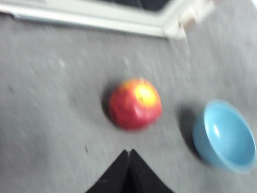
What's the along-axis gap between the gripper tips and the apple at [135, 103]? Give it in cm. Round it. Approx. 19 cm.
